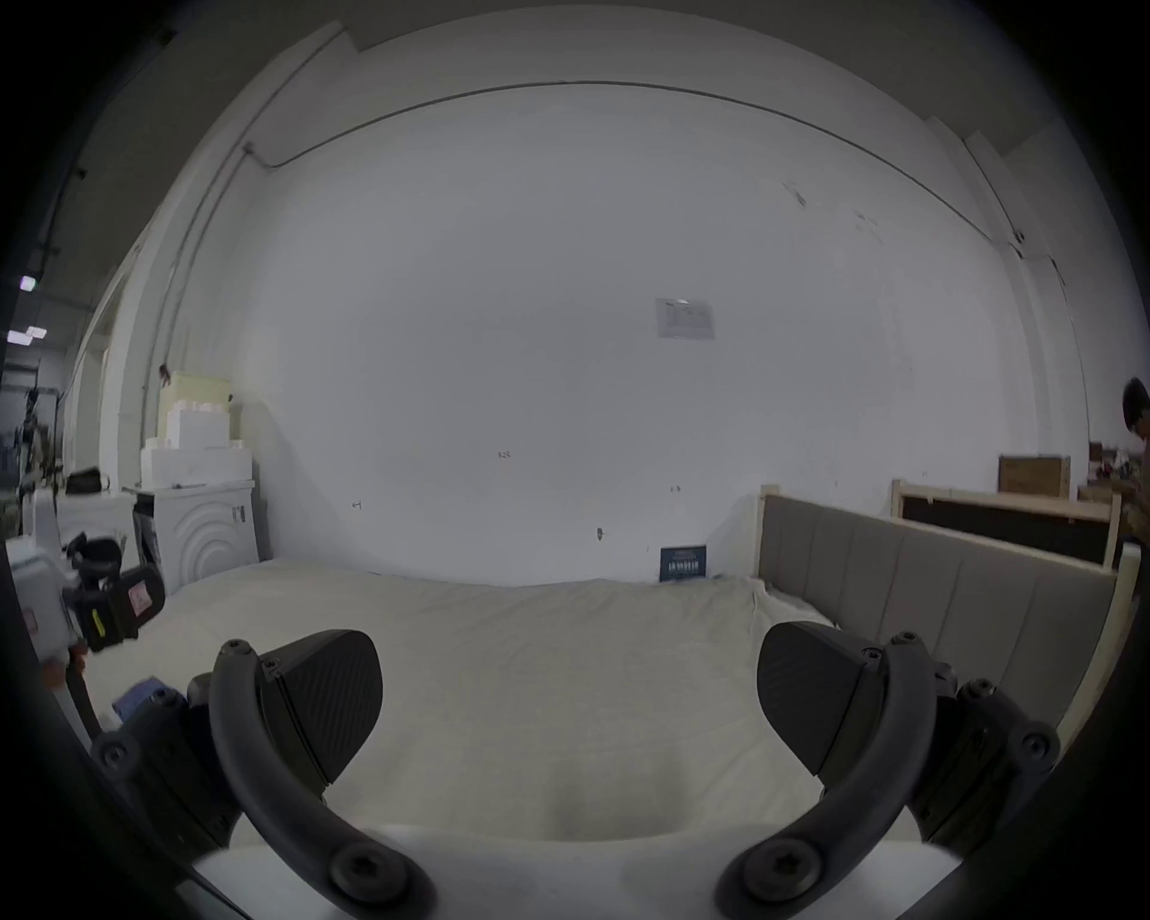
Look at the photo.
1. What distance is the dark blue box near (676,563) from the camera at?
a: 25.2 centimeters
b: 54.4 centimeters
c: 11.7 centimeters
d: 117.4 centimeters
d
